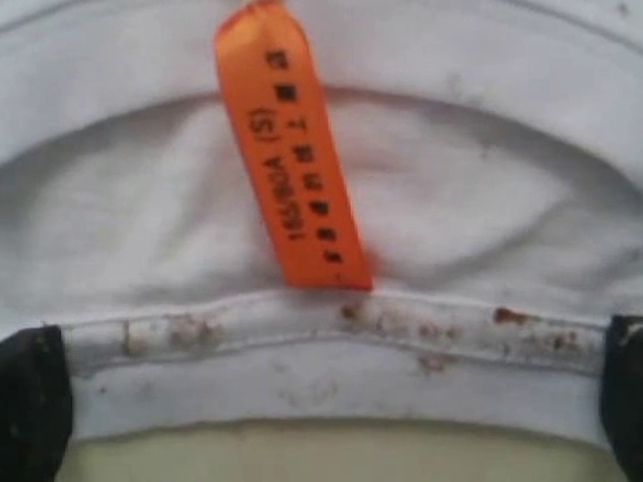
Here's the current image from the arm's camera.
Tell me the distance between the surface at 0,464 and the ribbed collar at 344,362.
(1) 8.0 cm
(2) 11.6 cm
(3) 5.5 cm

3

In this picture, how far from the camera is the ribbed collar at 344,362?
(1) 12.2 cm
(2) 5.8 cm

1

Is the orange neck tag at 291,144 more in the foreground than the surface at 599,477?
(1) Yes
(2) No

1

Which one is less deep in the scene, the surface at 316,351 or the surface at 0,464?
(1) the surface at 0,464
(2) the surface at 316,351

1

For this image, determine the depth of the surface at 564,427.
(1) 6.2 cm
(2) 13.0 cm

2

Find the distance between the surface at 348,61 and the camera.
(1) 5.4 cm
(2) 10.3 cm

2

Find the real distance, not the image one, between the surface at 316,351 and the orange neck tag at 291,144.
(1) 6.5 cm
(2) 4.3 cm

2

